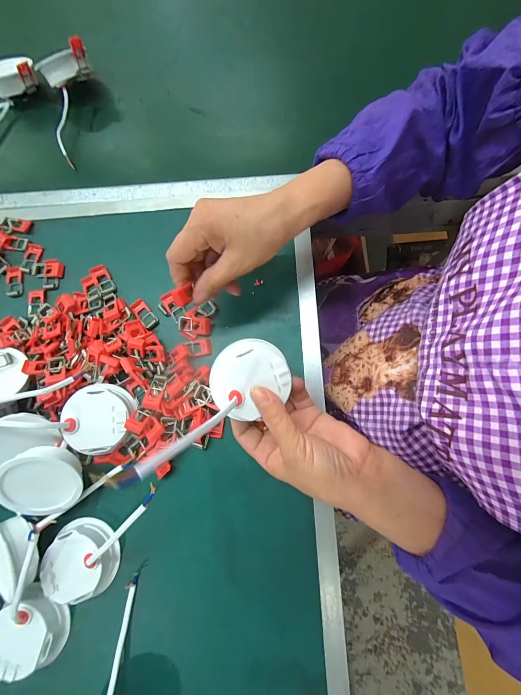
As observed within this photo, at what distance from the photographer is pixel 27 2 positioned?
129.5 centimetres

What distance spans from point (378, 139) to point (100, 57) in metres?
2.033

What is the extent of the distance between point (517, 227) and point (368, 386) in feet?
0.615

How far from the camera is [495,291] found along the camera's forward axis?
192 millimetres

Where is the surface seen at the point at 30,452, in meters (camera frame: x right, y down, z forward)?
(-0.212, 0.097, 0.261)

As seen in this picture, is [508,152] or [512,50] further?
[508,152]

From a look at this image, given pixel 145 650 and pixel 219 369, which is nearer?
pixel 219 369

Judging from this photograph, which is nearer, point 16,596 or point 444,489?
point 444,489

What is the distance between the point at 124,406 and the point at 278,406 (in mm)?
169

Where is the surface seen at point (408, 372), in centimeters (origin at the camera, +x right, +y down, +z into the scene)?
(15.0, 2.5, 28.5)

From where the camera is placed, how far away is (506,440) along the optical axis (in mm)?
177

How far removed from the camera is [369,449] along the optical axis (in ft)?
0.759

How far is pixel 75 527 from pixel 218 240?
31.2cm

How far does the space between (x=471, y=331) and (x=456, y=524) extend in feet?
0.462

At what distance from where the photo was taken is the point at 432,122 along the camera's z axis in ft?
0.796

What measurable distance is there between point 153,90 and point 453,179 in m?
1.846

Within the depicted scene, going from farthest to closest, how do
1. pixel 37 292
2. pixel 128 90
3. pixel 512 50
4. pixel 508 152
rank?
pixel 128 90 → pixel 37 292 → pixel 508 152 → pixel 512 50

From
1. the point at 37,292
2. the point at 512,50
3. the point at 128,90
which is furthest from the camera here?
the point at 128,90

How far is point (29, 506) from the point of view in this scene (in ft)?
0.893

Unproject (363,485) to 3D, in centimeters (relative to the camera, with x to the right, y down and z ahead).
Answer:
(7.6, 10.2, 20.9)

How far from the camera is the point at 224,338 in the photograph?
32.4 cm

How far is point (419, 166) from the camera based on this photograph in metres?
0.263

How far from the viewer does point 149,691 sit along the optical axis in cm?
26.4
